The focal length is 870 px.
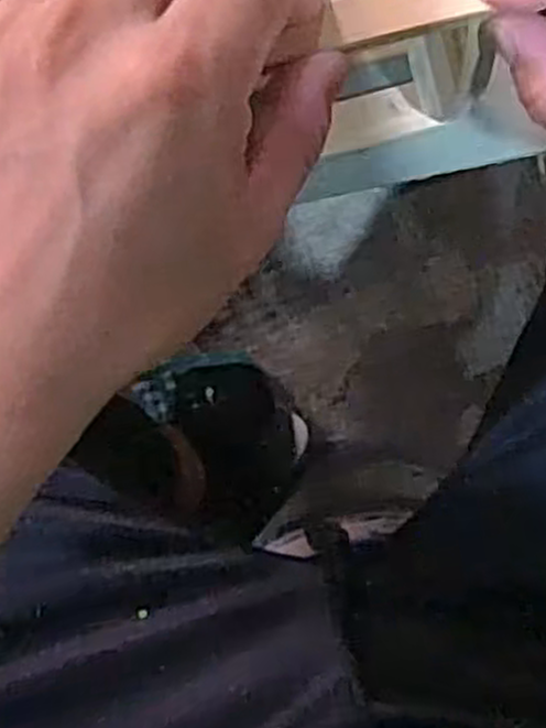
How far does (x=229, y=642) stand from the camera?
46.2cm

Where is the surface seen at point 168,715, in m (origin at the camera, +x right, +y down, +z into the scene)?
(-0.046, 0.159, 0.451)

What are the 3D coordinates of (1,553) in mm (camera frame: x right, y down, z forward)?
(-131, 88, 466)

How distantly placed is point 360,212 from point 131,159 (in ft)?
2.416

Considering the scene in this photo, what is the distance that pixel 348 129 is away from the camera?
0.429m

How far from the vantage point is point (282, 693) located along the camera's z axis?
0.452 metres

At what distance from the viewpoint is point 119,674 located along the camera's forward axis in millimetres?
456

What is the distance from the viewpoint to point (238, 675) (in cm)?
45.6

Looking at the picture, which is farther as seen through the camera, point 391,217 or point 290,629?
point 391,217

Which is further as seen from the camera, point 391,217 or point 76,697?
point 391,217

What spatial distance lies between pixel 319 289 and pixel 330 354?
0.228 ft

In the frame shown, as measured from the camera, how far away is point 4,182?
8.03 inches

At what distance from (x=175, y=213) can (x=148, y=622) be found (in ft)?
1.014

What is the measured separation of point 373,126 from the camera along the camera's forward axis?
0.428 m

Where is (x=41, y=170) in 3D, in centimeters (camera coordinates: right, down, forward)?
(-5.2, -4.5, 19.8)

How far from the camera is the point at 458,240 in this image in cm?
88.4

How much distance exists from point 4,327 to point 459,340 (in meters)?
0.736

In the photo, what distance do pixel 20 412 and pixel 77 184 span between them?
0.191 feet

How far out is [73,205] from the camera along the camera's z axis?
0.198m

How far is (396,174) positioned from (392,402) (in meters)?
0.511
